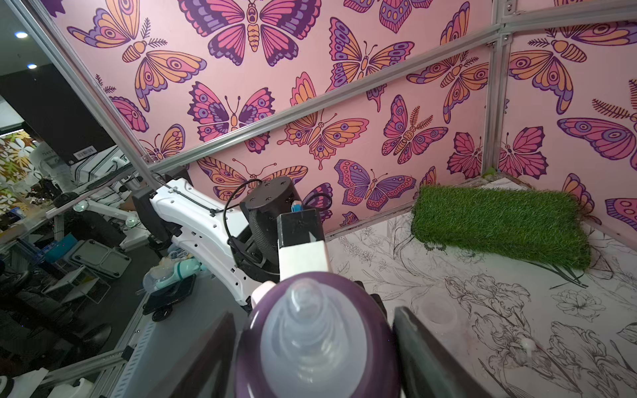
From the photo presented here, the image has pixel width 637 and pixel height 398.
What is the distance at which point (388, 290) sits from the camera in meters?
0.546

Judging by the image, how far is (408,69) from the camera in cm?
58.6

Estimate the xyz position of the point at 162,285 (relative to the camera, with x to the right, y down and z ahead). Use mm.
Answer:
(-525, 295, 783)

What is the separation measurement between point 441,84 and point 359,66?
249 mm

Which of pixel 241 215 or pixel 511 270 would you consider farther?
pixel 511 270

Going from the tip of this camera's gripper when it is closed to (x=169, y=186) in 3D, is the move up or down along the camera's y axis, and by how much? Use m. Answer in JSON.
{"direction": "up", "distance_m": 0.063}

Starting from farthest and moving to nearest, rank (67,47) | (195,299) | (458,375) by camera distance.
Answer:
(195,299) > (67,47) > (458,375)

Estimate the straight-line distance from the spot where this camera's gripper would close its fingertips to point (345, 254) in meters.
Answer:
0.604

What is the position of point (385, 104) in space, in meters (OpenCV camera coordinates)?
(0.210, -0.244, 0.645)

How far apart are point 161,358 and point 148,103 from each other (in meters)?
0.638

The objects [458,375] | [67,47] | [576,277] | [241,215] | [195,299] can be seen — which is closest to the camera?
[458,375]

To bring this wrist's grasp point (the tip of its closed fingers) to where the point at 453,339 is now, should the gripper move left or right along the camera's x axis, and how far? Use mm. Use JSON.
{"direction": "right", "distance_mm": 268}

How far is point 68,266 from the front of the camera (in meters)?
2.589

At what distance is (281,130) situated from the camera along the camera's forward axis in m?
0.650

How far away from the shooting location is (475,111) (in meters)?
0.687

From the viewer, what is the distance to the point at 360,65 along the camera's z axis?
591 millimetres

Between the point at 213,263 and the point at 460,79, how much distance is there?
0.780m

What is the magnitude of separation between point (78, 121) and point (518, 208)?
48.83 inches

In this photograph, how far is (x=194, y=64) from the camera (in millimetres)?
556

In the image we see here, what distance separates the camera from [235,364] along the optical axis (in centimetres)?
8.2

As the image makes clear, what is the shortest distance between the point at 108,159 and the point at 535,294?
122.0cm

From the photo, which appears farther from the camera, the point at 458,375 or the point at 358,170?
the point at 358,170

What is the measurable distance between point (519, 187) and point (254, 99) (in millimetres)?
789

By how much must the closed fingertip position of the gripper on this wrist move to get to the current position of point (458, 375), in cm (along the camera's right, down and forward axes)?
(3.9, -0.4, -3.4)

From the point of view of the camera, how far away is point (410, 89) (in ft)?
2.078

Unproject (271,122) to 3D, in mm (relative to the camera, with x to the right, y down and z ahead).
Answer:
(-114, -187, 619)
